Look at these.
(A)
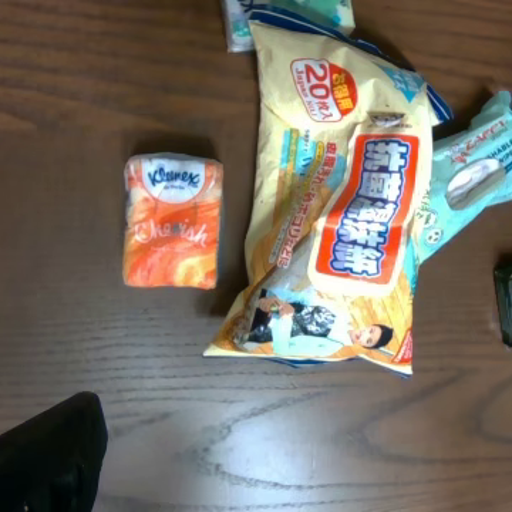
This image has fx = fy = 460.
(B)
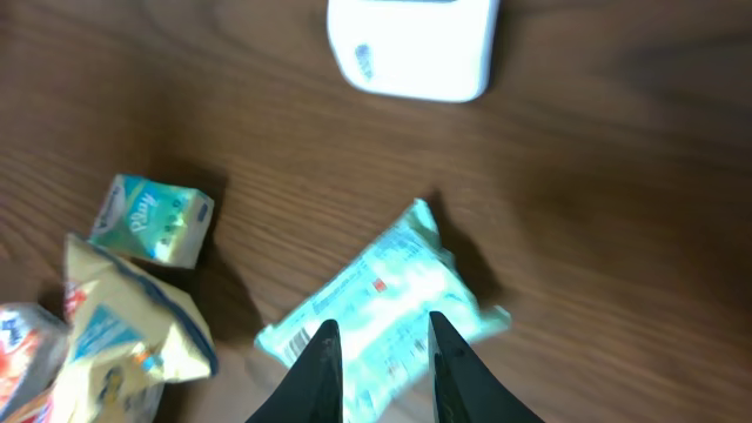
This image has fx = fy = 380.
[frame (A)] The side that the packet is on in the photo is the left.
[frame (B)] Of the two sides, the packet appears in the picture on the left.
